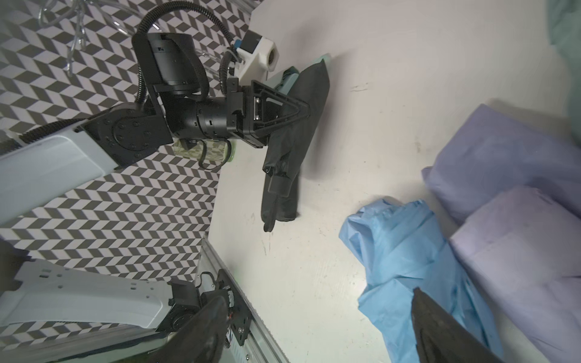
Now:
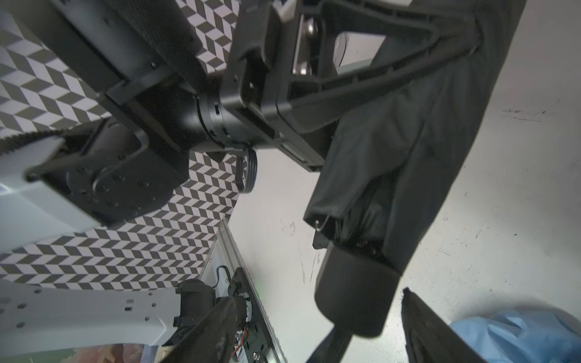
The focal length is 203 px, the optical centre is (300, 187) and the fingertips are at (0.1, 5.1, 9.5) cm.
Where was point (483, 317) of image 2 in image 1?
[349, 215]
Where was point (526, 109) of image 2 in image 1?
[360, 84]
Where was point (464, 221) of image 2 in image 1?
[343, 166]
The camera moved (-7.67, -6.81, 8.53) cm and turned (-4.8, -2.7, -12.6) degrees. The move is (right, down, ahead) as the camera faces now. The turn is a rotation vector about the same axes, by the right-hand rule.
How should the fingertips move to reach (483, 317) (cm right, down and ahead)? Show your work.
Match in image 1: (349, 215)
Lens distortion: small
Without the rotation = (349, 215) rotated by (4.8, 2.7, 12.6) degrees = (353, 209)
Parallax in x = 353 − 483 = -130 px
Pixels from centre = 353 − 300 = 53 px
Depth = (focal length × move right − pixels from centre × move ahead) ÷ parallax = (203 × (-7.67) − 53 × 8.53) ÷ (-130) = (-1557.01 − 452.09) ÷ (-130) = -2009.1 ÷ (-130) = 15.5 cm
Right of the camera ≈ 13.9 cm
Down from the camera ≈ 9.3 cm
Offset = (right, down, depth) − fingertips = (13.9, 9.3, 15.5) − (0.1, 5.1, 9.5) = (13.8, 4.2, 6.0) cm
Is that point where the fingertips would close? no
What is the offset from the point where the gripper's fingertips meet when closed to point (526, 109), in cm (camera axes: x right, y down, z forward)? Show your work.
Match in image 1: (360, 84)
Lens distortion: small
Without the rotation = (360, 84) rotated by (4.8, 2.7, 12.6) degrees = (398, 78)
Parallax in x = 398 − 526 = -128 px
Pixels from centre = 398 − 300 = 98 px
Depth = (focal length × move right − pixels from centre × move ahead) ÷ parallax = (203 × (-7.67) − 98 × 8.53) ÷ (-128) = (-1557.01 − 835.94) ÷ (-128) = -2392.95 ÷ (-128) = 18.7 cm
Right of the camera ≈ 20.8 cm
Down from the camera ≈ -6.8 cm
Offset = (right, down, depth) − fingertips = (20.8, -6.8, 18.7) − (0.1, 5.1, 9.5) = (20.7, -11.9, 9.2) cm
Is that point where the fingertips would close? no
